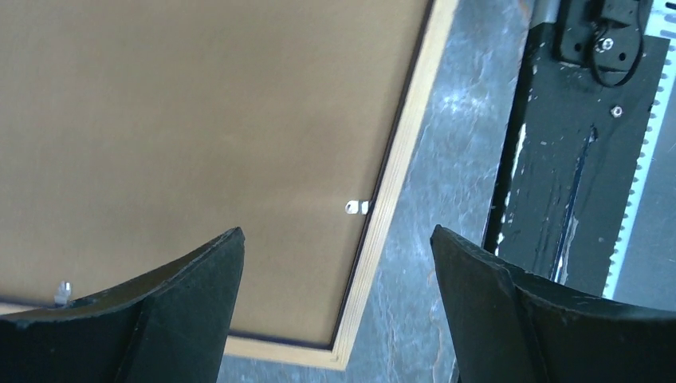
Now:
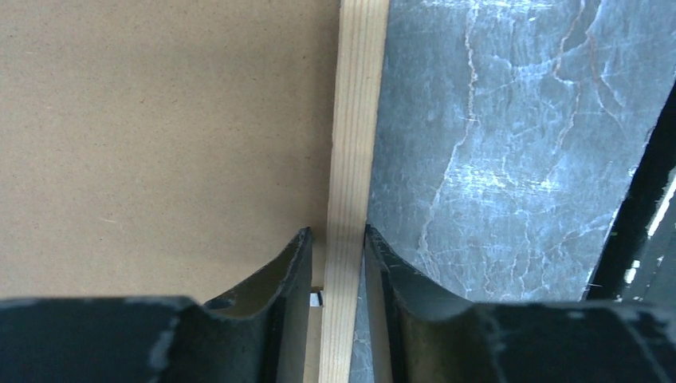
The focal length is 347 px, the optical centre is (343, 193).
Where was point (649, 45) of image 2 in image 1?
[501, 87]
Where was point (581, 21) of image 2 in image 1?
[476, 73]
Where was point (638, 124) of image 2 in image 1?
[502, 121]
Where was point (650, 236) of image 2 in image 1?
[512, 178]
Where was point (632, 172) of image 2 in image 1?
[502, 144]
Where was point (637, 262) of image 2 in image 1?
[509, 193]
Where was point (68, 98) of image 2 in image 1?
[207, 78]
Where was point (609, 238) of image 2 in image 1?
[496, 180]
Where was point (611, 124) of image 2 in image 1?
[492, 120]
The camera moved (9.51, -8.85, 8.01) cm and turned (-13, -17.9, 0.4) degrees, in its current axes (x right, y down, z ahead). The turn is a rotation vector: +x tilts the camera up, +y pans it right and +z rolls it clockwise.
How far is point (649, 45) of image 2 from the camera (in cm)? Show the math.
Match in image 1: (501, 87)
Lens distortion: small
With the camera's turn undone = (501, 87) rotated by (13, 17.9, -0.4) degrees = (692, -51)
Parallax in y = -51 - 45 = -96 px
Pixels from centre = -51 - 193 = -244 px
Depth = (focal length · move down - pixels from centre · move ahead) / parallax = (347 · (-8.85) - (-244) · 8.01) / (-96) = (-3070.95 - (-1954.44)) / (-96) = -1116.51 / (-96) = 11.6 cm
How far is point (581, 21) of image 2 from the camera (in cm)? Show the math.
Match in image 1: (476, 73)
Lens distortion: small
With the camera's turn undone = (476, 73) rotated by (13, 17.9, -0.4) degrees = (653, -67)
Parallax in y = -67 - 21 = -88 px
Pixels from centre = -67 - 193 = -260 px
Depth = (focal length · move down - pixels from centre · move ahead) / parallax = (347 · (-8.85) - (-260) · 8.01) / (-88) = (-3070.95 - (-2082.6)) / (-88) = -988.35 / (-88) = 11.2 cm
